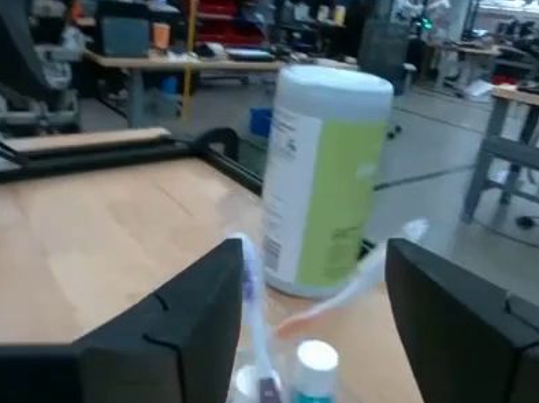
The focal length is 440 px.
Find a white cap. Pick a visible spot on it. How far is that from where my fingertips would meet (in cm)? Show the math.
Where the fingertips would meet: at (314, 255), depth ≈ 10.9 cm
White cap: at (316, 366), depth ≈ 23.2 cm
Ahead = object depth - fingertip depth = 23.2 - 10.9 = 12.3 cm
Right of the fingertips ≈ 1.3 cm
Down from the fingertips ≈ 8.0 cm
Total distance = sqrt(ahead^2 + right^2 + down^2) = sqrt(12.3^2 + 1.3^2 + 8.0^2) = 14.7 cm
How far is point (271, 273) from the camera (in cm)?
44.4
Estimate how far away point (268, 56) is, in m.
2.843
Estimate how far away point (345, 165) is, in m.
0.389
